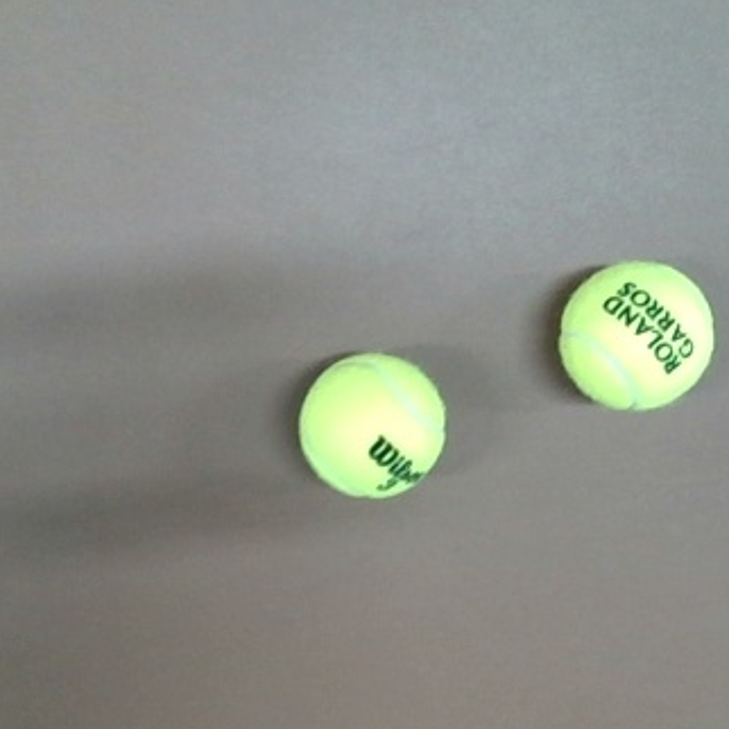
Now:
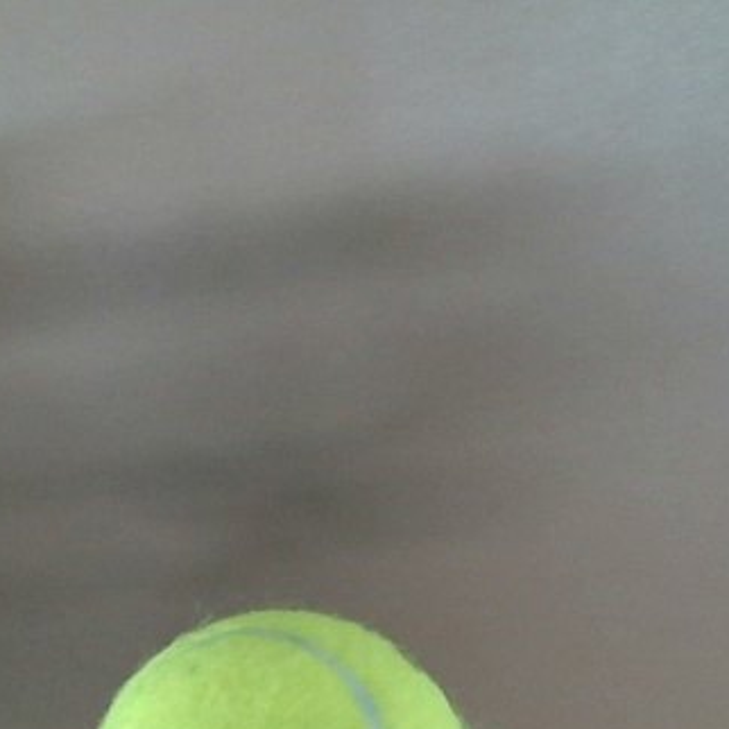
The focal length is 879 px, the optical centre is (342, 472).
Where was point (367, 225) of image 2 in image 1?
[39, 316]
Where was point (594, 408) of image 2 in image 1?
[211, 459]
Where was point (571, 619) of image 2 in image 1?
[202, 620]
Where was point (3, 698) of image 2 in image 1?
out of view
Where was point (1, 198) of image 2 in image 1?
out of view
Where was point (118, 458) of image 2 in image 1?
out of view
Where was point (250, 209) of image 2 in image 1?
out of view
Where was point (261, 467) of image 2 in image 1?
out of view
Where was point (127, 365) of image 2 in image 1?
out of view
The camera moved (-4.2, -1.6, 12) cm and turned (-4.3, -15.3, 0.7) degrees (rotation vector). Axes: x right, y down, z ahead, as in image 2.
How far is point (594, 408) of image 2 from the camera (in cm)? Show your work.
Same point in image 1: (211, 459)
Lens distortion: small
Without the rotation = (211, 459) rotated by (4.3, 15.3, -0.7) degrees = (447, 393)
Parallax in x = 447 − 594 = -147 px
Pixels from centre = 447 − 342 = 105 px
Depth = (focal length × move right − pixels from centre × move ahead) ÷ parallax = (879 × (-4.2) − 105 × 12) ÷ (-147) = (-3691.8 − 1260) ÷ (-147) = -4951.8 ÷ (-147) = 33.7 cm
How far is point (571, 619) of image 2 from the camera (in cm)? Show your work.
Same point in image 1: (202, 620)
Lens distortion: small
Without the rotation = (202, 620) rotated by (4.3, 15.3, -0.7) degrees = (440, 552)
Parallax in x = 440 − 571 = -131 px
Pixels from centre = 440 − 342 = 98 px
Depth = (focal length × move right − pixels from centre × move ahead) ÷ parallax = (879 × (-4.2) − 98 × 12) ÷ (-131) = (-3691.8 − 1176) ÷ (-131) = -4867.8 ÷ (-131) = 37.2 cm
